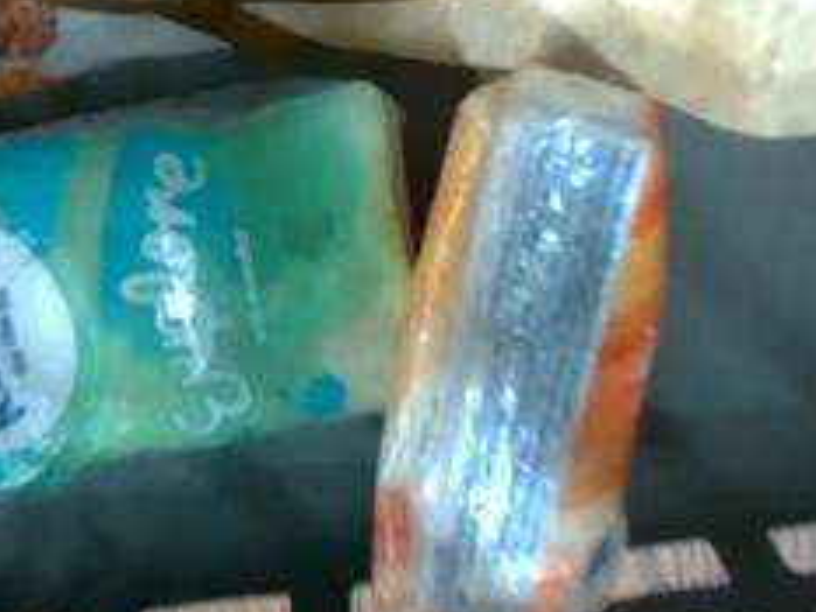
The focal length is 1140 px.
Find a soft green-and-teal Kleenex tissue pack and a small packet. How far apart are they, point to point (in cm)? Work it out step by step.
Soft green-and-teal Kleenex tissue pack: pixel (159, 246), depth ~ 16.3 cm
Small packet: pixel (530, 330), depth ~ 15.4 cm
Gap in the image plane ~ 5.4 cm
Depth gap = 16.3 - 15.4 = 0.9 cm
Distance = sqrt(gap in the image plane**2 + depth gap**2) = sqrt(5.4**2 + 0.9**2) = 5.5 cm
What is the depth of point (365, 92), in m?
0.164
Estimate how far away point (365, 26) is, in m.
0.181
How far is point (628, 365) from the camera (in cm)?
15.6
